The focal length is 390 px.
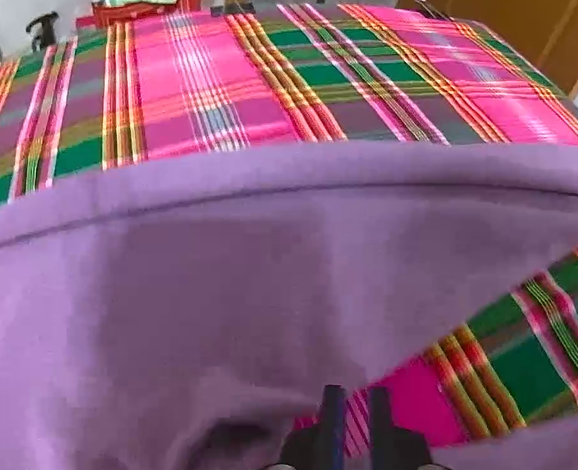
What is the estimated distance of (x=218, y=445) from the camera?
5.20 inches

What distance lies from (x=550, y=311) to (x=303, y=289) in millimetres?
141

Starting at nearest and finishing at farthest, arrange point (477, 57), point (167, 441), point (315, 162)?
point (167, 441) < point (315, 162) < point (477, 57)

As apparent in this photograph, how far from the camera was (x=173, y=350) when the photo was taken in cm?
15.6

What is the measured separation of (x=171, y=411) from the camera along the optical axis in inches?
5.48

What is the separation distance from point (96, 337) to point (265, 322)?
0.257ft

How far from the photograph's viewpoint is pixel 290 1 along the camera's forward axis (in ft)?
4.775

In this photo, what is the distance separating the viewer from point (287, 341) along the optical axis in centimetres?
16.0

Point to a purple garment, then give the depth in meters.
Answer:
[171,314], 0.166 meters

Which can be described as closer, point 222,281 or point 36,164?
point 222,281

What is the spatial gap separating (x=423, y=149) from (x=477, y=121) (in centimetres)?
9.9

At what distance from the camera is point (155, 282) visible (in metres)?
0.176

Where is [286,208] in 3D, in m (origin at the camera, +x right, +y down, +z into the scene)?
(-0.002, -0.014, 0.206)

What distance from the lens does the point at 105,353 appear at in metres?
0.155

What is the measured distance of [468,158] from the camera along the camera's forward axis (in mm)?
235

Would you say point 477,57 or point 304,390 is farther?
point 477,57

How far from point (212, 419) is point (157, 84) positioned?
0.261 m

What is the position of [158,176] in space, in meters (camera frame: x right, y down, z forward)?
(-0.071, -0.033, 0.207)
